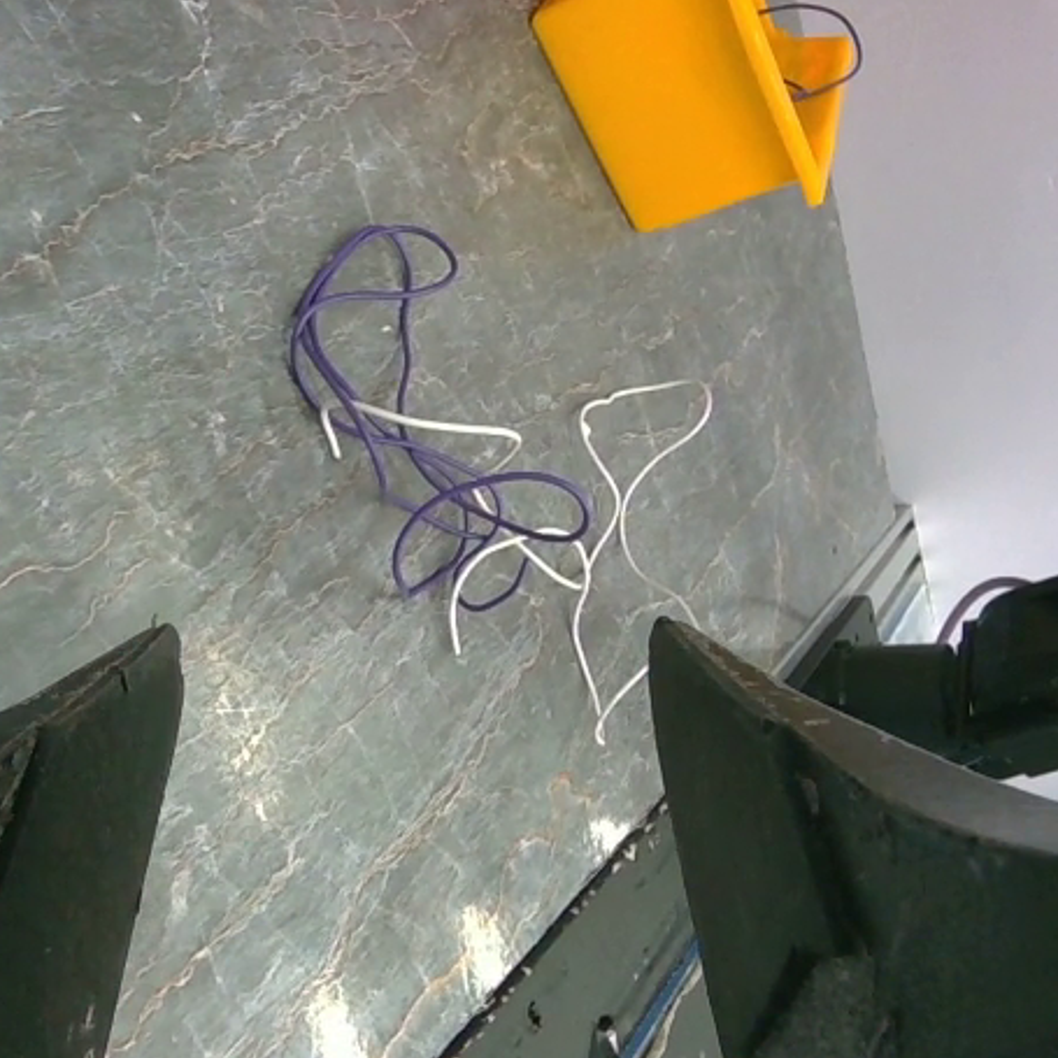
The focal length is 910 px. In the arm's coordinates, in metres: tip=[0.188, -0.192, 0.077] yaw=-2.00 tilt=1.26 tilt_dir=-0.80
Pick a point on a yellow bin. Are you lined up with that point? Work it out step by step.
Yellow bin: pixel (673, 66)
Where the gripper would land if it went straight down: (161, 674)
Error right in the image ≈ 0.170 m
Error up in the image ≈ 0.232 m
Image right, in the arm's axes = (cos(yaw), sin(yaw)) = (cos(-2.00), sin(-2.00)) = (-0.416, -0.909)
Image up, in the arm's axes = (-sin(yaw), cos(yaw)) = (0.909, -0.416)
Move = error right × image right + error up × image up = 0.170 × (-0.416, -0.909) + 0.232 × (0.909, -0.416) = (0.140, -0.251) m
Target = tip + move = (0.188, -0.192) + (0.140, -0.251) = (0.328, -0.443) m
Length of the move = √(0.140² + (-0.251)²) = 0.287 m
Lined up (within 0.02 m)? 0.287 ≥ 0.02, so no
